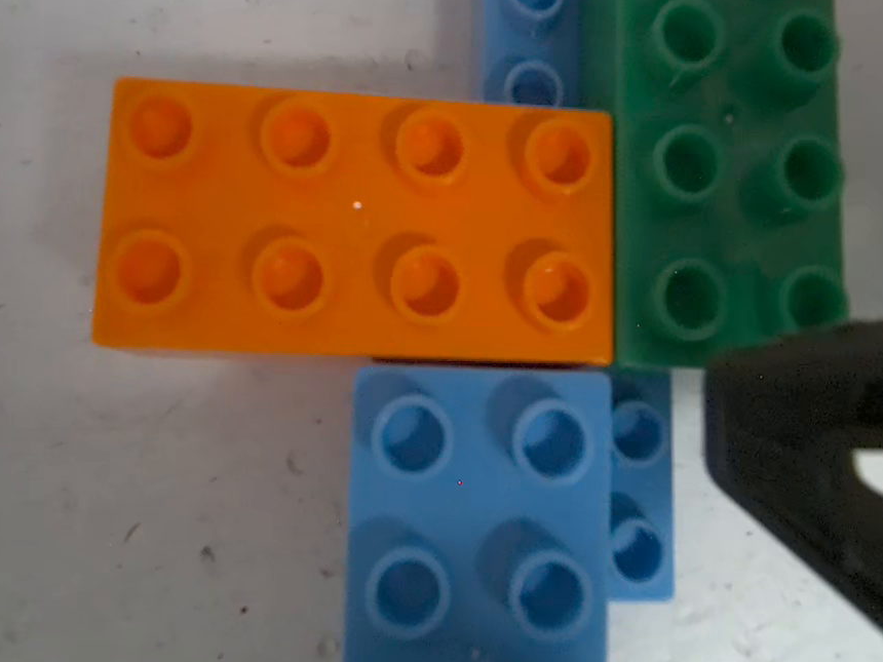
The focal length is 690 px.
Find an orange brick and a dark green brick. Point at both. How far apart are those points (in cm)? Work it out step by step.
Orange brick: pixel (348, 219), depth ≈ 8.8 cm
Dark green brick: pixel (729, 122), depth ≈ 9.2 cm
Offset in the image plane ≈ 5.2 cm
Depth offset = 9.2 - 8.8 = 0.4 cm
Distance = √(offset in the image plane² + depth offset²) = √(5.2² + 0.4²) = 5.2 cm
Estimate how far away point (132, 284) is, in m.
0.086
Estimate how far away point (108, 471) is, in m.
0.115
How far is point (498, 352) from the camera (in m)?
0.086
